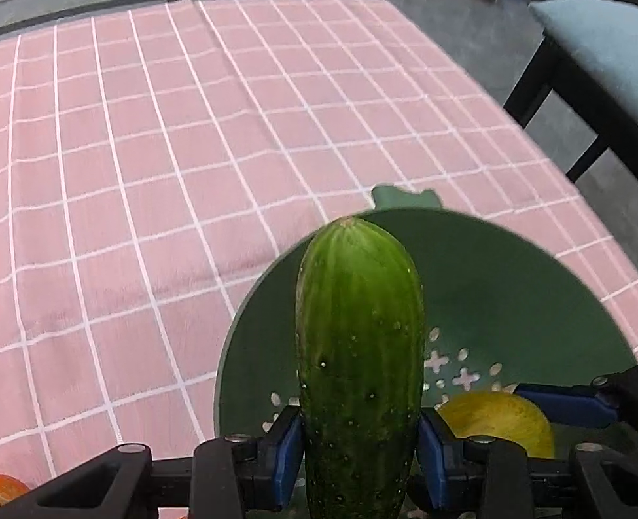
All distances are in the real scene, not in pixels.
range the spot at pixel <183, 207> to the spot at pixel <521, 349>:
21 centimetres
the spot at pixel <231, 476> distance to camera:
8 centimetres
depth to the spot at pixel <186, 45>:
40 centimetres
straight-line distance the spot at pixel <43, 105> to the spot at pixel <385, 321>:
35 centimetres
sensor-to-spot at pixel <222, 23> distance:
43 centimetres
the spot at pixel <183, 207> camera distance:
29 centimetres
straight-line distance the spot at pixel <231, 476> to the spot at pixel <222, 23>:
45 centimetres
